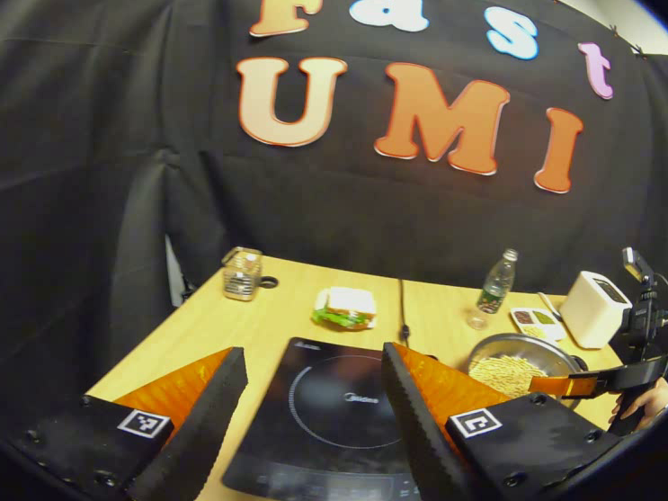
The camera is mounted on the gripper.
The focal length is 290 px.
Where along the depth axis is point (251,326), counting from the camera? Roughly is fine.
49 centimeters, roughly.
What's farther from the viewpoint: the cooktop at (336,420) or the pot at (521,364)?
The pot is further away.
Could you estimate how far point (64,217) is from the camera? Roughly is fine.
Roughly 42 centimeters.
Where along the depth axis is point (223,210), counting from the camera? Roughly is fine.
Roughly 87 centimeters.
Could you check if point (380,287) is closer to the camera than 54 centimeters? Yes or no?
No
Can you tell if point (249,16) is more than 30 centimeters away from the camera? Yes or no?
Yes
